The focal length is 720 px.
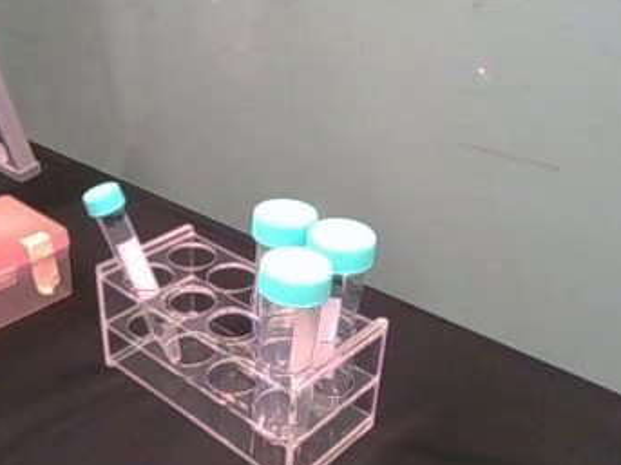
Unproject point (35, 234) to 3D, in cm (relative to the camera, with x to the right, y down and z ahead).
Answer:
(-19.1, 0.1, 47.7)

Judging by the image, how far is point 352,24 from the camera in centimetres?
89.7

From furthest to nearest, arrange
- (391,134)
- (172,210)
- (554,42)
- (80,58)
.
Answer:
1. (80,58)
2. (391,134)
3. (554,42)
4. (172,210)

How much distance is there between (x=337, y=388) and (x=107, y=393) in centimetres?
14.7

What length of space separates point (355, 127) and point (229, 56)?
0.224 meters

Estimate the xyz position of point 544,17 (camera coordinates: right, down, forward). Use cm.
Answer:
(23.1, -21.5, 76.7)

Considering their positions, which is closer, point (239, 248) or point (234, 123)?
point (239, 248)

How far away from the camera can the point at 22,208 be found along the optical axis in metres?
0.505

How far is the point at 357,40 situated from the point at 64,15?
0.596 metres

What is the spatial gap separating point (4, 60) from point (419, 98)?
0.917m

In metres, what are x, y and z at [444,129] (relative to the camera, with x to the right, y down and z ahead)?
(0.155, -0.120, 0.879)

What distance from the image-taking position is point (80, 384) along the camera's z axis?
42.4 cm

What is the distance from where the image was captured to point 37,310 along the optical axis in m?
0.485

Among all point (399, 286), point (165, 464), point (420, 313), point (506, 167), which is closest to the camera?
point (165, 464)

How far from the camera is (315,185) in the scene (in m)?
1.032

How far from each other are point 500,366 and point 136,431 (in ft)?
0.768

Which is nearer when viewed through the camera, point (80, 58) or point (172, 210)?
point (172, 210)

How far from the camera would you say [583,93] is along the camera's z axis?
0.773 metres

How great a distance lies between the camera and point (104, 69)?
1208 mm

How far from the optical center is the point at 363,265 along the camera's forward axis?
0.351 meters

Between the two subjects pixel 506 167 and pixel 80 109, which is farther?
pixel 80 109

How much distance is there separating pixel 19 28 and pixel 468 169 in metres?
0.908

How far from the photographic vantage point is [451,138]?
87.9 centimetres
